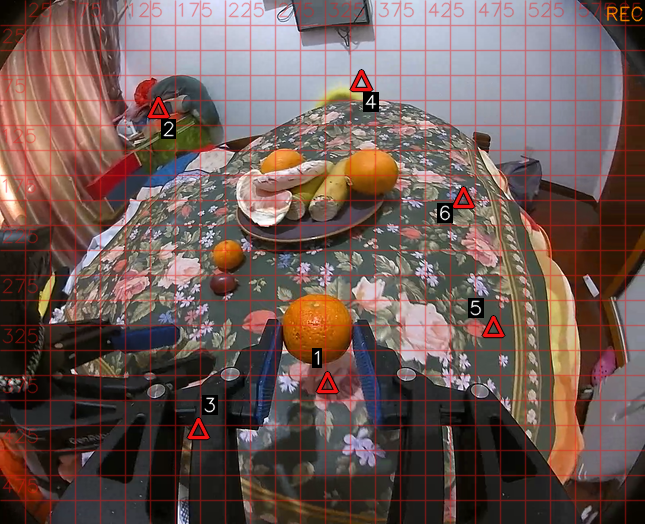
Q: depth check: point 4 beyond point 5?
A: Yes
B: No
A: A
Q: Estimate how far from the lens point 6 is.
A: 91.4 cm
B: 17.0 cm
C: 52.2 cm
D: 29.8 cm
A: D
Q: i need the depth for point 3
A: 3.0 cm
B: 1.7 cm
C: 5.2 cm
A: C
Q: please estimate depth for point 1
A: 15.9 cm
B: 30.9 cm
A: A
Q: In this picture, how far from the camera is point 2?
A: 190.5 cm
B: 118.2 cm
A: B
